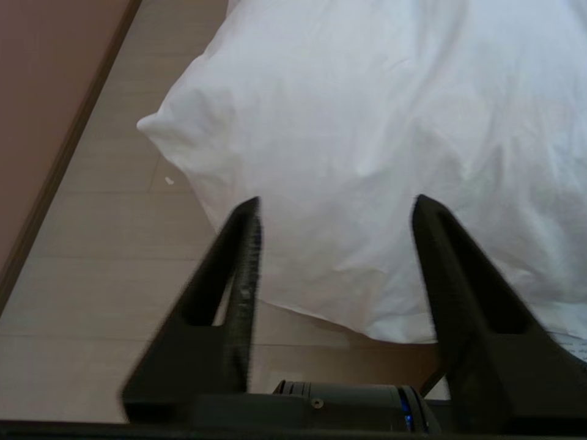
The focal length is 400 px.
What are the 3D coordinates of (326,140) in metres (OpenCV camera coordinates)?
(0.037, -0.087, 0.433)

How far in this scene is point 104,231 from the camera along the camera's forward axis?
39.33 inches

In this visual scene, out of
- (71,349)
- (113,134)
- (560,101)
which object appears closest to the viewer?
(560,101)

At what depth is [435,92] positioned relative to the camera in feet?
1.385

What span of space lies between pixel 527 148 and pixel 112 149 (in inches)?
41.65

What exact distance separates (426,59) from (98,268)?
84.8cm

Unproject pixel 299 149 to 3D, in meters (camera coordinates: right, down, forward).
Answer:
(0.008, -0.077, 0.438)

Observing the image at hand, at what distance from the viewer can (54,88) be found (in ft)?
3.545

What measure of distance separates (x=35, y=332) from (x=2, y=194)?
0.327 meters

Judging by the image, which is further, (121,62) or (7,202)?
(121,62)

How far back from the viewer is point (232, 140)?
17.73 inches

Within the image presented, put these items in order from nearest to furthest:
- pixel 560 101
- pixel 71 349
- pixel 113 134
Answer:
pixel 560 101 < pixel 71 349 < pixel 113 134

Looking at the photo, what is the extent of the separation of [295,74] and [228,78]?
0.238 ft

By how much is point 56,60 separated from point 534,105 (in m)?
1.161

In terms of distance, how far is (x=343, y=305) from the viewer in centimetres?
56.3

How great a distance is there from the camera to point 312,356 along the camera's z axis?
808mm

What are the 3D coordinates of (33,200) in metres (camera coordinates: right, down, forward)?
(-0.653, -0.050, 1.009)

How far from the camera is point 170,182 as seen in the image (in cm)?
106.4

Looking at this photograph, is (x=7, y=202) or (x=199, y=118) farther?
(x=7, y=202)

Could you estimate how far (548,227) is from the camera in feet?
1.386

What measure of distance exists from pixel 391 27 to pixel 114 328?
2.614 feet

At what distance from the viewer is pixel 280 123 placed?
1.426 ft

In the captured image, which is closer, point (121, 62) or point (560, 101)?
point (560, 101)
